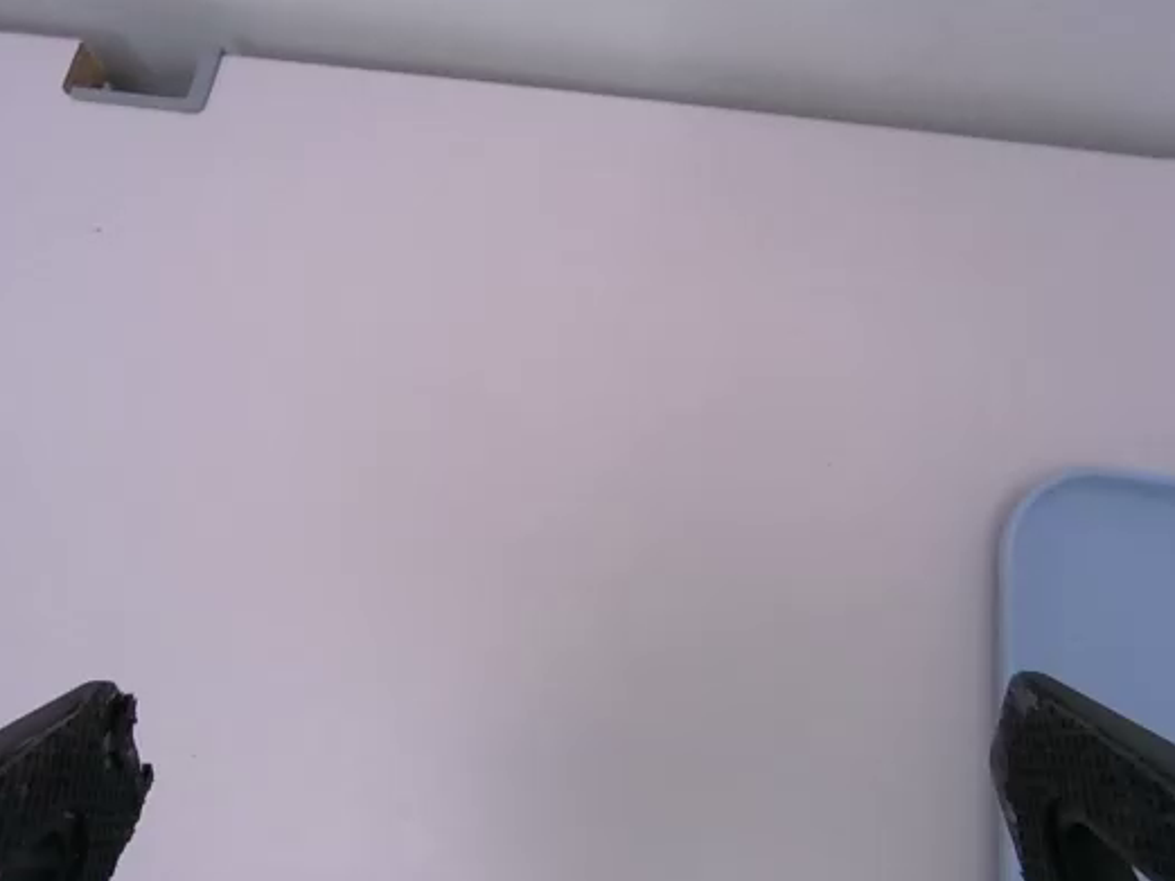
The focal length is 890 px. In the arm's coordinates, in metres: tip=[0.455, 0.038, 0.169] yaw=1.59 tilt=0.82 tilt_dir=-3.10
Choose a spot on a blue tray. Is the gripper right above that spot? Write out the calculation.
Blue tray: pixel (1135, 580)
Spot straight below the gripper: (579, 740)
Error right in the image ~ 0.187 m
Error up in the image ~ 0.049 m
Image right, in the arm's axes = (cos(yaw), sin(yaw)) = (cos(1.59), sin(1.59)) = (-0.019, 1.000)
Image up, in the arm's axes = (-sin(yaw), cos(yaw)) = (-1.000, -0.019)
Move = error right * image right + error up * image up = 0.187 * (-0.019, 1.000) + 0.049 * (-1.000, -0.019) = (-0.053, 0.186) m
New position = tip + move = (0.455, 0.038) + (-0.053, 0.186) = (0.402, 0.224) m
Distance to move = sqrt((-0.053)**2 + 0.186**2) = 0.193 m
Lined up (within 0.02 m)? 0.193 >= 0.02, so no
